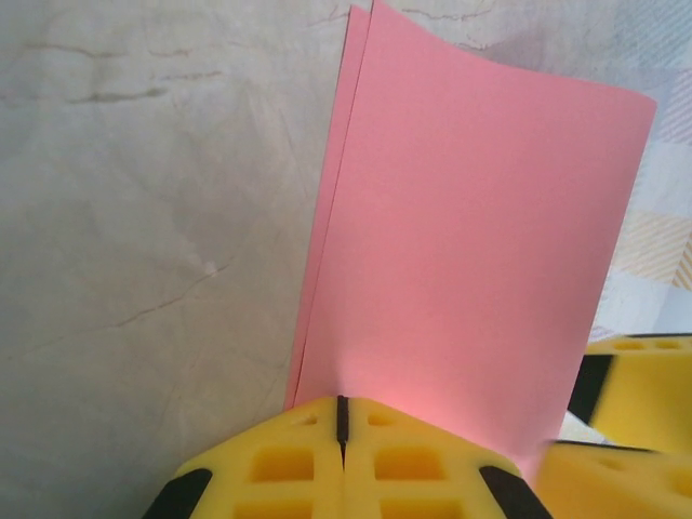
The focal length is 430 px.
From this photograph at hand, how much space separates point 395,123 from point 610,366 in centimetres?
12.7

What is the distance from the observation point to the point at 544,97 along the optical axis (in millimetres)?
102

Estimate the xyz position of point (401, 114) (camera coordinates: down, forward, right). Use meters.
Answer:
(-0.027, 0.078, 0.011)

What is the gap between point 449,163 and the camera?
0.292 feet

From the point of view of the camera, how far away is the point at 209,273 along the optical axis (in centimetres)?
6.2

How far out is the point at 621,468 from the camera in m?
0.084

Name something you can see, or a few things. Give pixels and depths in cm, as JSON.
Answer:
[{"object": "paper", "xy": [454, 238], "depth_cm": 9.7}]

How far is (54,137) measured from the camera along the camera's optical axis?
4.4cm

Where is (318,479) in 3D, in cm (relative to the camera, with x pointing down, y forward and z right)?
(3.1, 6.0, -0.3)

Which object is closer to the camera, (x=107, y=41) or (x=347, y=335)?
(x=107, y=41)

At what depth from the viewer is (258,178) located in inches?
2.48

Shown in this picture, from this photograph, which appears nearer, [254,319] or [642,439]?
[254,319]

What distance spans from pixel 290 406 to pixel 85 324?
0.142 ft

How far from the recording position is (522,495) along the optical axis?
0.184 feet

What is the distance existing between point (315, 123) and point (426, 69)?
0.089 feet

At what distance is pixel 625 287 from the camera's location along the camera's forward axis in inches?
11.70

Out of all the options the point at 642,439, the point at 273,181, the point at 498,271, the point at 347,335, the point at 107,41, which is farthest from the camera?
the point at 642,439

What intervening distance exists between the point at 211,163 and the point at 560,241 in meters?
0.101
